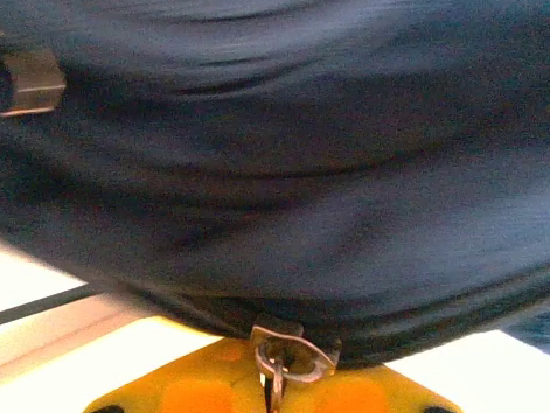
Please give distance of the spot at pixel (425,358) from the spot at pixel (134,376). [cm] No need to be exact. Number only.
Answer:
9
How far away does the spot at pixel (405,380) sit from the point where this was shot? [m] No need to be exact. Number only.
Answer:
0.07
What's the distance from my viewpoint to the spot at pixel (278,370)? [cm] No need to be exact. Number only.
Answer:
7
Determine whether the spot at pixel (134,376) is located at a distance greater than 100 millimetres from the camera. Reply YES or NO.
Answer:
YES
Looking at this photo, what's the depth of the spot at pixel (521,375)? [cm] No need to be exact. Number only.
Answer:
17
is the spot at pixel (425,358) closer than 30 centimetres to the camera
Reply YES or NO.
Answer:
YES
